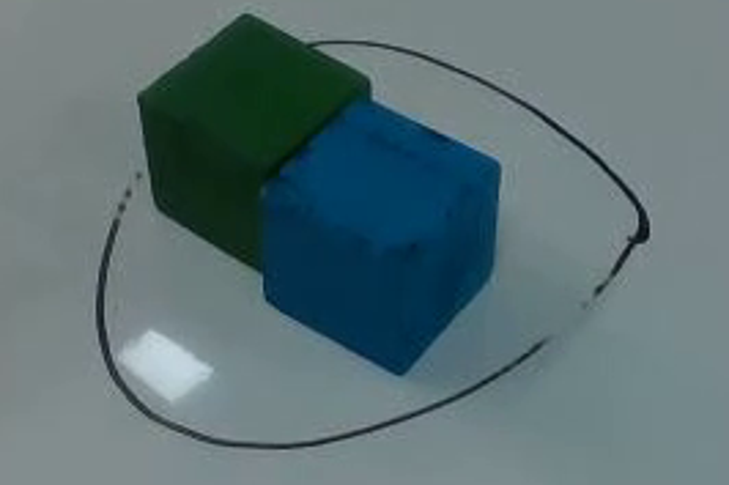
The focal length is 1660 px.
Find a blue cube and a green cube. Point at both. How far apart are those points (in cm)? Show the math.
Blue cube: at (382, 209), depth ≈ 45.7 cm
Green cube: at (242, 102), depth ≈ 48.4 cm
Difference across the image ≈ 5.2 cm
Depth difference = 48.4 - 45.7 = 2.7 cm
Total distance = sqrt(difference across the image^2 + depth difference^2) = sqrt(5.2^2 + 2.7^2) = 5.9 cm
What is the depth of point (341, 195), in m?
0.460
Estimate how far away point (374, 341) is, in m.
0.479
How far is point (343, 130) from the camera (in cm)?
47.9
